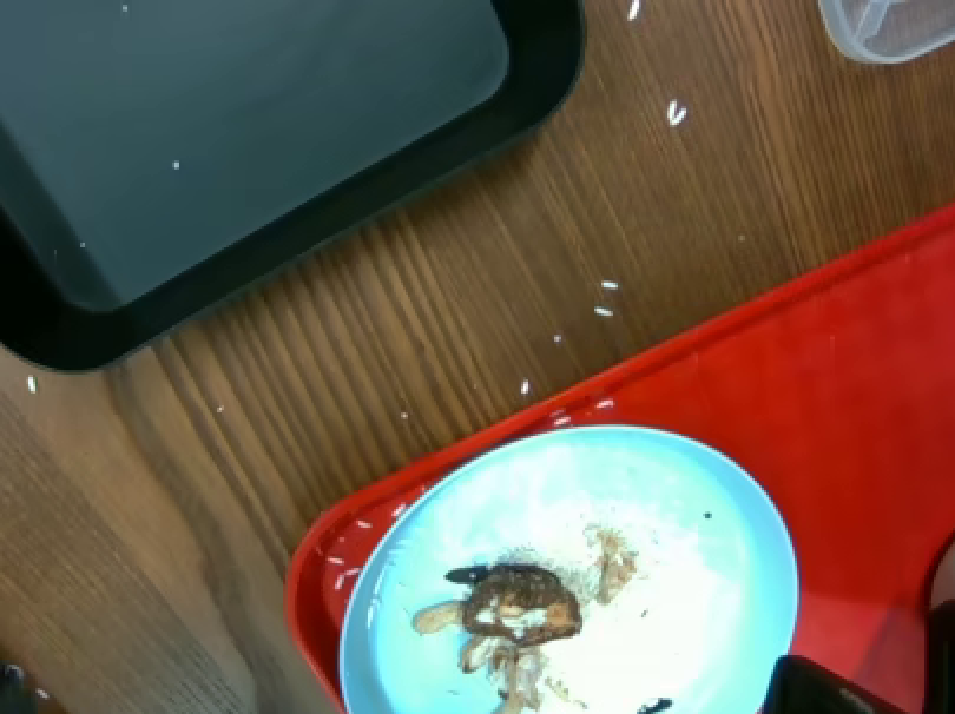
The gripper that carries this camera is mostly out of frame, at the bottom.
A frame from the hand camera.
1. How far ahead, along the approach direction, is the black tray at (74, 298) from the gripper fingers?
6.8 inches
2. How much lateral travel brings the tool tip in line with the black tray at (74, 298)?
Left by 4.2 inches
3. Looking down the gripper's axis, how far ahead of the tips is the red tray at (923, 380)?
8.3 inches
4. Q: lateral offset of the red tray at (923, 380) from the end effector's fingertips.
Right by 8.3 inches
